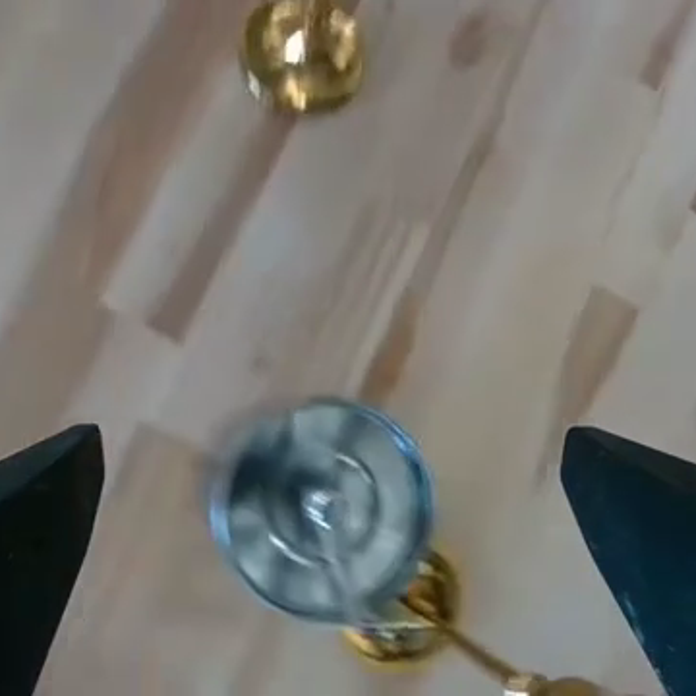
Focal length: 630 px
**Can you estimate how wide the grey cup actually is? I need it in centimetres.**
Approx. 7.7 centimeters

